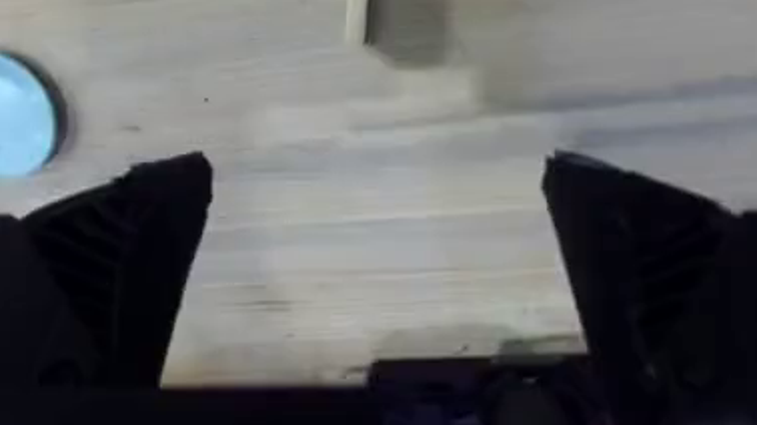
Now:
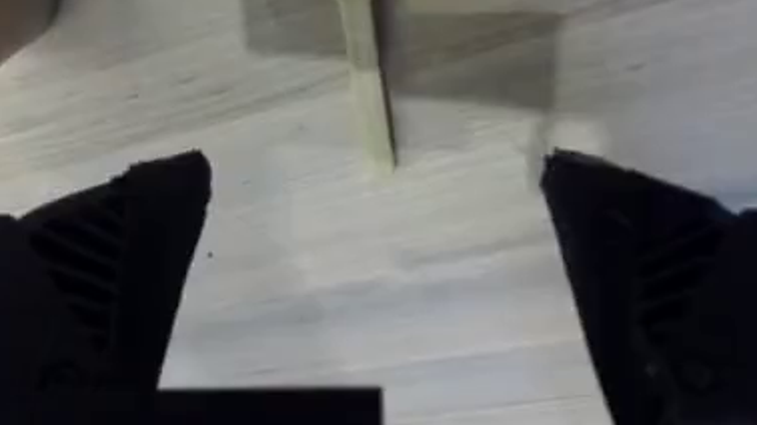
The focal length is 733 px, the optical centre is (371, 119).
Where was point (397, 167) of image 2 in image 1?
[368, 43]
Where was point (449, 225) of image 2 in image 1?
[396, 99]
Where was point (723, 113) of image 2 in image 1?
[599, 34]
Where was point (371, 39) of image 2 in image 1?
out of view
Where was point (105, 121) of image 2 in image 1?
out of view
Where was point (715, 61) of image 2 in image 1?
out of view
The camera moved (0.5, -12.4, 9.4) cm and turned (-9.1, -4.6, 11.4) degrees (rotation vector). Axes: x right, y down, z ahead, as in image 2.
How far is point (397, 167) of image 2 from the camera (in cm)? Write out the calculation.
Match in image 1: (368, 43)
Lens distortion: small
With the camera's turn undone = (368, 43) rotated by (9.1, 4.6, -11.4) degrees = (400, -81)
Shift in y = -81 − 167 = -248 px
Pixels from centre = -81 − 119 = -200 px
Depth = (focal length × move down − pixels from centre × move ahead) ÷ shift = (733 × (-12.4) − (-200) × 9.4) ÷ (-248) = (-9089.2 − (-1880)) ÷ (-248) = -7209.2 ÷ (-248) = 29.1 cm
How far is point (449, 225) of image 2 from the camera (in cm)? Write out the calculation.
Match in image 1: (396, 99)
Lens distortion: small
With the camera's turn undone = (396, 99) rotated by (9.1, 4.6, -11.4) degrees = (440, -29)
Shift in y = -29 − 225 = -254 px
Pixels from centre = -29 − 119 = -148 px
Depth = (focal length × move down − pixels from centre × move ahead) ÷ shift = (733 × (-12.4) − (-148) × 9.4) ÷ (-254) = (-9089.2 − (-1391.2)) ÷ (-254) = -7698 ÷ (-254) = 30.3 cm
